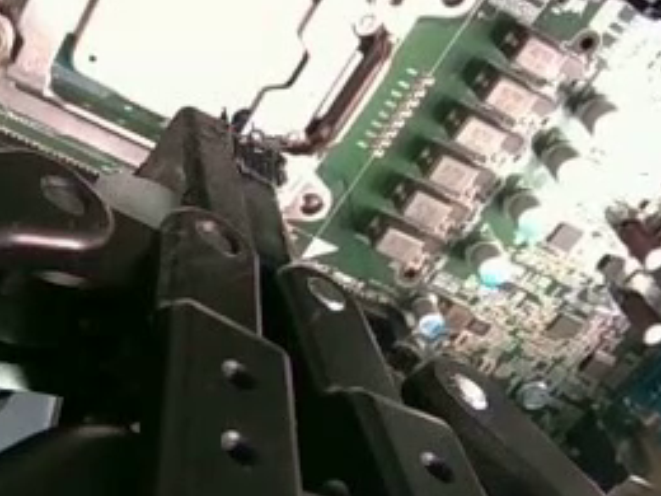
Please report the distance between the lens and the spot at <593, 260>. approximately 25.8 cm
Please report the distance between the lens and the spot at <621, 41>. approximately 22.9 cm
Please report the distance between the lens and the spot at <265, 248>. approximately 13.3 cm
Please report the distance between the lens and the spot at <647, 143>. approximately 24.3 cm
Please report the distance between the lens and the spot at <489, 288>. approximately 25.8 cm
